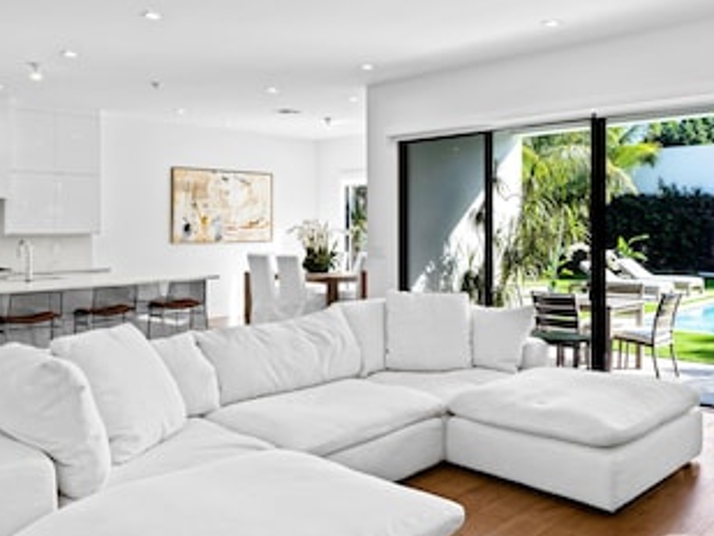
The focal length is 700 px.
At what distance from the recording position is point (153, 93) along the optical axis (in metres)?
7.57

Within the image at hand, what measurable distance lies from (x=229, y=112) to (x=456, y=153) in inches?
136

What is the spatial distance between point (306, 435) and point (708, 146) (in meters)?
3.51

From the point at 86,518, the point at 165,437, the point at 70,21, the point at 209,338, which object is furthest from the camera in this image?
the point at 70,21

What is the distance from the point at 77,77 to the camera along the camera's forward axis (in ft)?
22.4

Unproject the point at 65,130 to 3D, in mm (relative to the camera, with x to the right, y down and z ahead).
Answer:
(-3175, -1557, 8345)

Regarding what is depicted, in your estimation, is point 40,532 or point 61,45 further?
point 61,45

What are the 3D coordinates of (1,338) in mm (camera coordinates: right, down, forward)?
(-2779, 541, 6141)

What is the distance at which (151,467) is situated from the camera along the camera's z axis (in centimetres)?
279

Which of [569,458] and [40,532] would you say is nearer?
[40,532]

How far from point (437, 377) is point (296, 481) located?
202 centimetres

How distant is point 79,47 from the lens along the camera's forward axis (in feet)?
18.7

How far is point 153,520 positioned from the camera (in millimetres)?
2032

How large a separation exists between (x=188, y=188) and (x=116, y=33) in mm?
4513

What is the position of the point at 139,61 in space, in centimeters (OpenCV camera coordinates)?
(-177, -174, 613)

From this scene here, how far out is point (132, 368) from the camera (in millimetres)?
3069

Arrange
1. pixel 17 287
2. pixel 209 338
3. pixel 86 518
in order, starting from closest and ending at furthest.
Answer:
pixel 86 518, pixel 209 338, pixel 17 287

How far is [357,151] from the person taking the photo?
10.5m

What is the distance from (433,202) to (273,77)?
73.8 inches

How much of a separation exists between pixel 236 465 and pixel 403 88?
4886 millimetres

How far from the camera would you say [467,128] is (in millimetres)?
6025

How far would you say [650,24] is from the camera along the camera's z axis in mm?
4560
